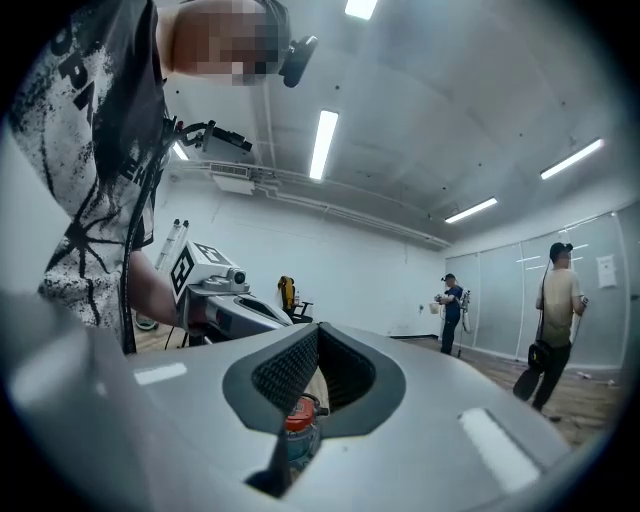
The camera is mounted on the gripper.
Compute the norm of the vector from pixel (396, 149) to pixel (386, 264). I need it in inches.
Estimated: 108.9 inches.
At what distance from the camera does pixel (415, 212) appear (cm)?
Pixel (415, 212) sits about 419.8 centimetres away.
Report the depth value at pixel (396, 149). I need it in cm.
252.9 centimetres.
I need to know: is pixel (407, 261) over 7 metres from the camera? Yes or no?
no
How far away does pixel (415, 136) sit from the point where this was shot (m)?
Looks like 2.139 metres.
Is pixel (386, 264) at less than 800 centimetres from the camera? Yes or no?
yes
